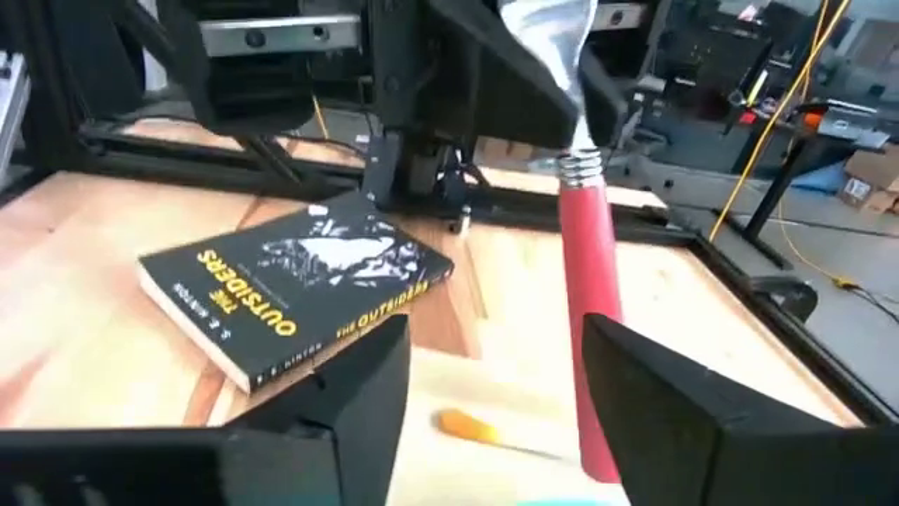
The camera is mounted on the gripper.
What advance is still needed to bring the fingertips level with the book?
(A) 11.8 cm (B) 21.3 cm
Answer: (B) 21.3 cm
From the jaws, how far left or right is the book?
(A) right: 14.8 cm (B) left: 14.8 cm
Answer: (B) left: 14.8 cm
